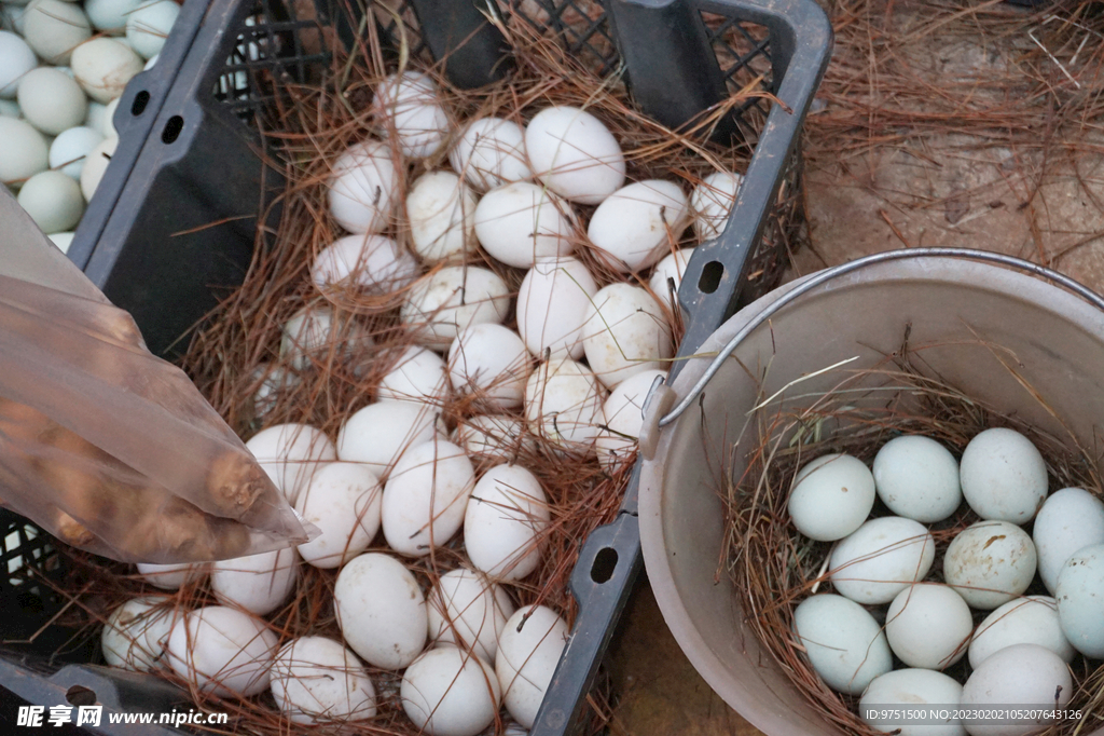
(1) How far does the white egg at (529, 658) extend at its longest? Reply in plain English.
Solution: I'd guess 60 mm.
(2) Estimate depth: the white egg at (529, 658). Reply in plain English.
Solution: It's roughly 623 mm from the lens.
